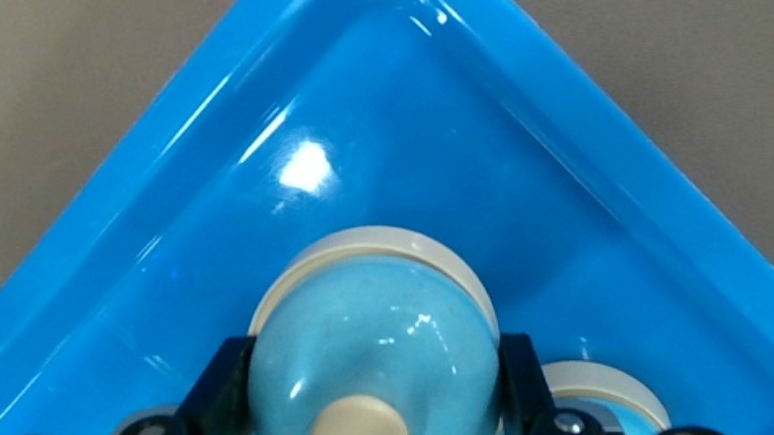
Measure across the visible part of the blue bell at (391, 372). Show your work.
Physical span ≈ 5.3 cm
Edge pixels: (250, 372), (498, 372)
Apparent span = 498 - 250 = 248 px
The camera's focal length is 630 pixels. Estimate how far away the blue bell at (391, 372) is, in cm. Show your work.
Distance = focal length × physical span / apparent span = 630 × 5.3 / 248 = 13.5 cm
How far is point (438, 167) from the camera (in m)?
0.197
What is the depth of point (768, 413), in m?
0.202
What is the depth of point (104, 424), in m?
0.240
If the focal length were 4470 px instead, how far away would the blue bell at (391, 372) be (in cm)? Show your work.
Distance = focal length × physical span / apparent span = 4470 × 5.3 / 248 = 95.5 cm
